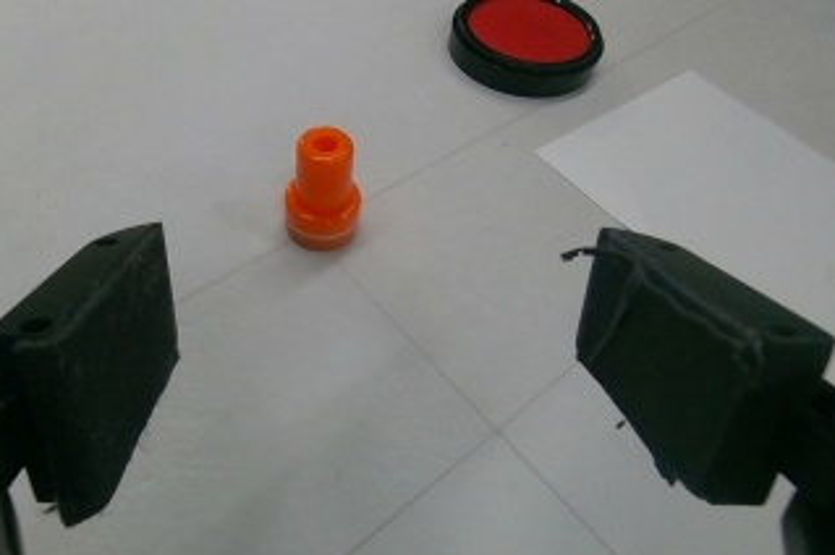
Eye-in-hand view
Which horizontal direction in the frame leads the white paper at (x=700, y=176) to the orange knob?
left

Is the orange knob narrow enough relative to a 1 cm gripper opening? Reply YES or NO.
NO

